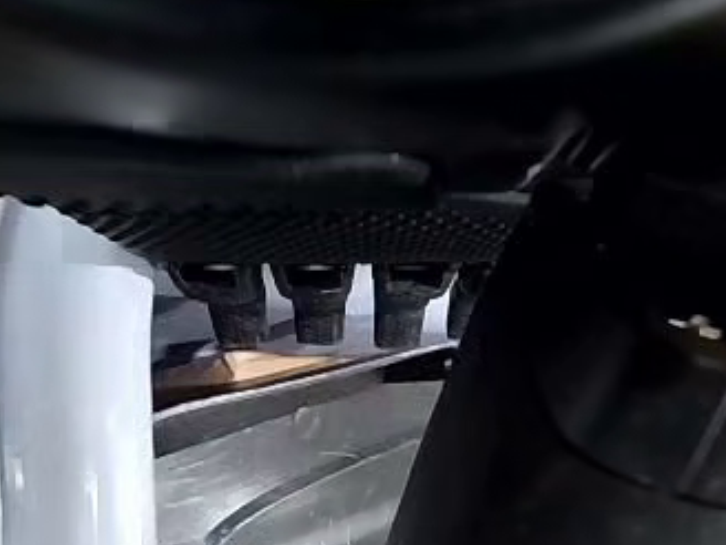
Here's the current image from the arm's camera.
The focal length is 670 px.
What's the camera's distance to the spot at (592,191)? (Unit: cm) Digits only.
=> 6.7
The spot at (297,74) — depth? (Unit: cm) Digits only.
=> 5.8
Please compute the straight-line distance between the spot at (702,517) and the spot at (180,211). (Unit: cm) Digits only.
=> 6.5
